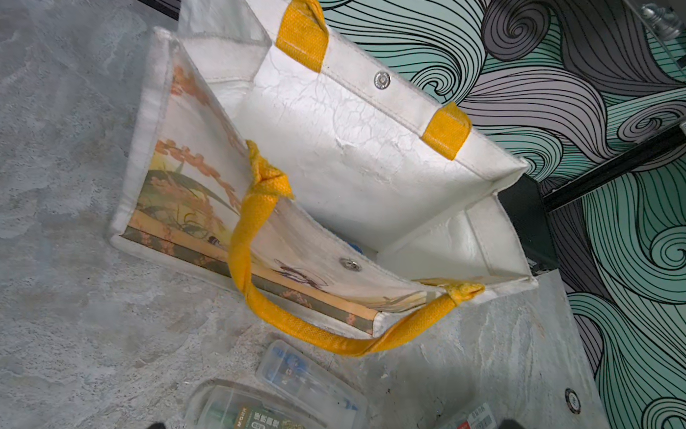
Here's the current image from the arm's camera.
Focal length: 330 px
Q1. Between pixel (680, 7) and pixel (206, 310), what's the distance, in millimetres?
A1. approx. 569 mm

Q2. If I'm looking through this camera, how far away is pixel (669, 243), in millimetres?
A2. approx. 675 mm

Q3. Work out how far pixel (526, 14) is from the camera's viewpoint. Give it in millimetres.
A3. approx. 539 mm

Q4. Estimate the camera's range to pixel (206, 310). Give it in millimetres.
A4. approx. 325 mm

